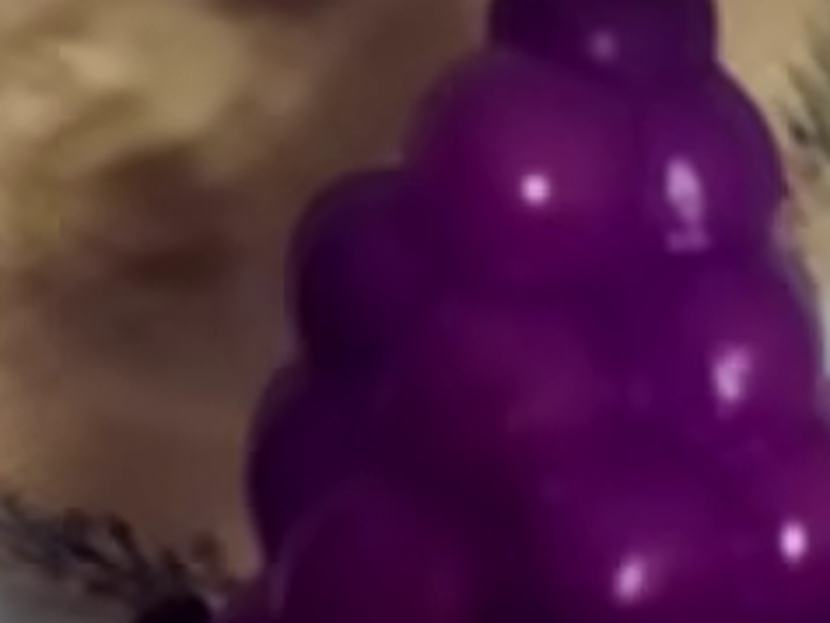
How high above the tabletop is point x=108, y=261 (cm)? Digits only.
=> 0.0
